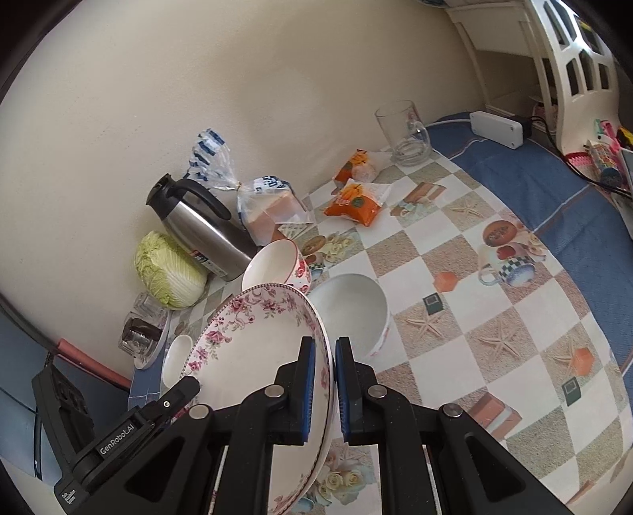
[request] Quick one: depth of point (x=477, y=305) (inches)?
[reply] The camera sees point (x=477, y=305) at a depth of 8.8 in.
[request] Estimate the camera's range to point (x=468, y=308). Measure in inches.
[reply] In this image, the depth of point (x=468, y=308) is roughly 8.9 in.
[request] Give me the depth of point (x=414, y=219). Measure in inches.
[reply] The distance from the camera to point (x=414, y=219) comes out to 13.8 in.
[request] Please give distance of point (x=414, y=219) from point (x=260, y=168). Measure in inches.
[reply] As the crow flies, point (x=414, y=219) to point (x=260, y=168) is 14.4 in.
